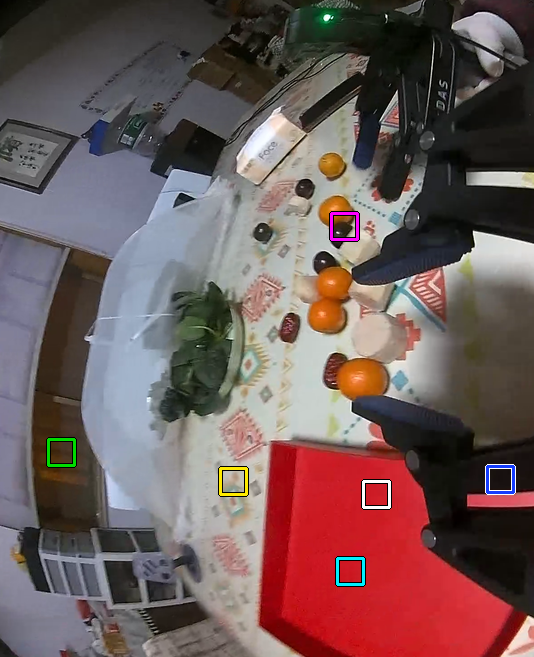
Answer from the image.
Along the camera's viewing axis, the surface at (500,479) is 3.8 centimetres out.
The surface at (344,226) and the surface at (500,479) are 25.1 centimetres apart.
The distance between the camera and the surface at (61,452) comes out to 108.1 centimetres.
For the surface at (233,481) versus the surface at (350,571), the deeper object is the surface at (233,481).
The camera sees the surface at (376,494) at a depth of 17.0 centimetres.
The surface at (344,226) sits 24.9 centimetres from the camera.
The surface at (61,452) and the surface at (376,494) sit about 161.0 centimetres from each other.
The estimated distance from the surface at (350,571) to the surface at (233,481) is 19.6 centimetres.
